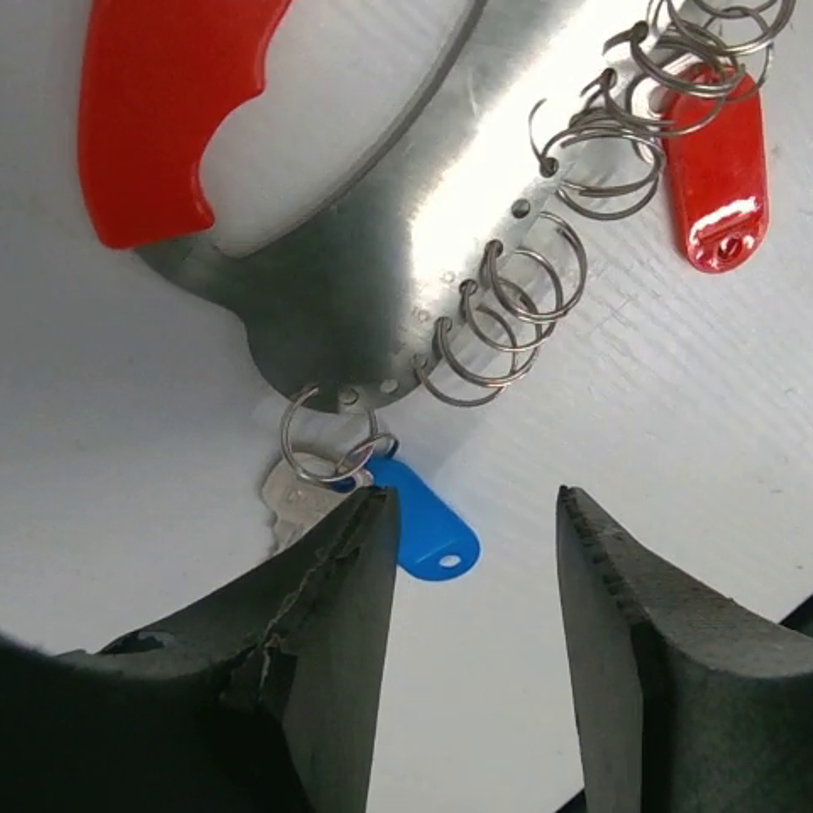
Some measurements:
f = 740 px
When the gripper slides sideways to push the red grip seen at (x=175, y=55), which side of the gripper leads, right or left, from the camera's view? left
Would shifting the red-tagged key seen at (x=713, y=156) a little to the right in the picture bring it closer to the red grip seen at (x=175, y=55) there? no
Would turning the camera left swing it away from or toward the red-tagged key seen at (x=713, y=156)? away from
